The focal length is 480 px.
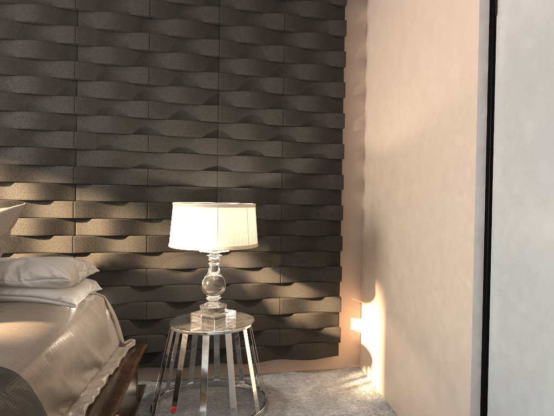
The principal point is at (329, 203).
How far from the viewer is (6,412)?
1.34 m

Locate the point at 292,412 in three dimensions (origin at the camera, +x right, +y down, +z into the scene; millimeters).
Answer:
(-195, 1112, 2533)

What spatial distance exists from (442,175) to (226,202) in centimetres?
145

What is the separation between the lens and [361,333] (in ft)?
10.5

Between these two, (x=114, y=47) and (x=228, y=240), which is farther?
(x=114, y=47)

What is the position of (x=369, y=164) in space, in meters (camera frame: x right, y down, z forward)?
(0.26, -0.25, 3.08)

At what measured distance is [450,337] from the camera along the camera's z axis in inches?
76.8

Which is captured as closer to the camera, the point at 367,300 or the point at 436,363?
the point at 436,363

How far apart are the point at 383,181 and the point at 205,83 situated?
4.04ft

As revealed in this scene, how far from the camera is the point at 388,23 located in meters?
2.76

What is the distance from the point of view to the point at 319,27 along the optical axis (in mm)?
3072

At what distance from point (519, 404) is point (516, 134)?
904 millimetres

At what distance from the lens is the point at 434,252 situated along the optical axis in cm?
211

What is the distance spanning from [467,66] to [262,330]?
201 centimetres

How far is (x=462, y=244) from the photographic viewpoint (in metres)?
1.87

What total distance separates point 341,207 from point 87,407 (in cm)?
176

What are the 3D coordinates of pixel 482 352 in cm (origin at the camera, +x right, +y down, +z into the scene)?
(57, 56, 179)

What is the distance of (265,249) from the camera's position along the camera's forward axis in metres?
3.00

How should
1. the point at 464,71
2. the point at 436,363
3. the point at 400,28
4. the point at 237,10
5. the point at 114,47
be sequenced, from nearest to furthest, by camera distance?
the point at 464,71 → the point at 436,363 → the point at 400,28 → the point at 114,47 → the point at 237,10

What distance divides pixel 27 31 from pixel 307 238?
2.00 metres

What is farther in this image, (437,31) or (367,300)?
(367,300)

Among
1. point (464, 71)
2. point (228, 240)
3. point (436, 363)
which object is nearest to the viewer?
point (464, 71)

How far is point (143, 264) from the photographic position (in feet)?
9.37
